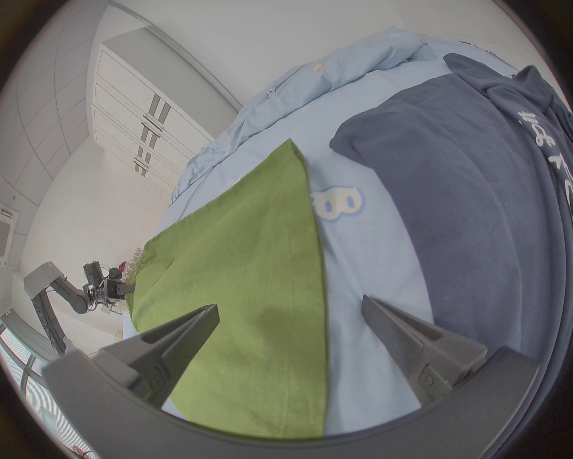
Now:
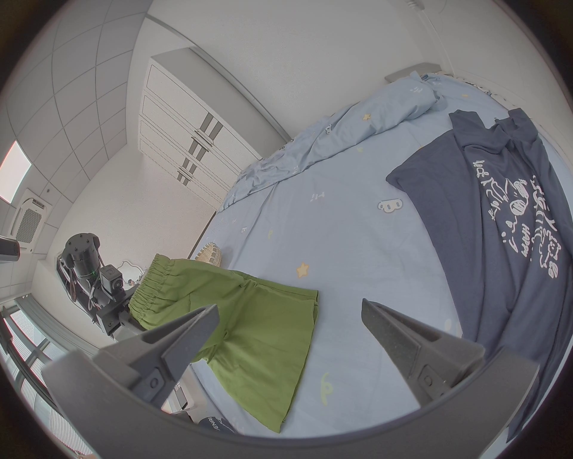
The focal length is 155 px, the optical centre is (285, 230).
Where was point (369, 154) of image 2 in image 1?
[316, 112]
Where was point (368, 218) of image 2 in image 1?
hidden
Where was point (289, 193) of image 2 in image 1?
[213, 181]
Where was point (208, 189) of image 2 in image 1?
[166, 179]
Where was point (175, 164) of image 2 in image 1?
[130, 154]
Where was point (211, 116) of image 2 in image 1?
[158, 98]
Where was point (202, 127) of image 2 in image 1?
[151, 111]
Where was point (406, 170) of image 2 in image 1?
[374, 119]
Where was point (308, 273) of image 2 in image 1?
hidden
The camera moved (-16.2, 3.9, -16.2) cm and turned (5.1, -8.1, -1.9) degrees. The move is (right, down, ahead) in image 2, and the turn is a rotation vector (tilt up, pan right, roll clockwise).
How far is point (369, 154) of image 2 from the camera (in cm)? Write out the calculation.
Same point in image 1: (316, 112)
Lens distortion: too large to triangulate
Depth ~ 41.8 cm
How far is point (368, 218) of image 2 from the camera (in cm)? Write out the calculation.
Same point in image 1: hidden, so can't triangulate
Depth ~ 30.4 cm
